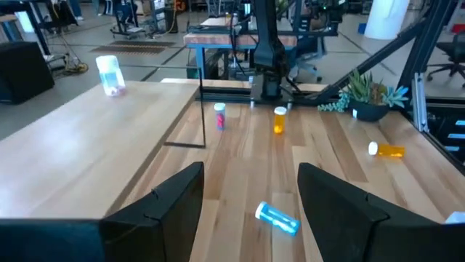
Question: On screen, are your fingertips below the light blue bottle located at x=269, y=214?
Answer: no

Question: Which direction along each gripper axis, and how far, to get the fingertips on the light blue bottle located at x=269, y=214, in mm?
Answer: 42 mm to the right, 180 mm down, 194 mm forward

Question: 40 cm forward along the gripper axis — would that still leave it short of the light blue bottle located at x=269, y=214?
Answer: no

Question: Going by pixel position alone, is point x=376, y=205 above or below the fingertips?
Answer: below

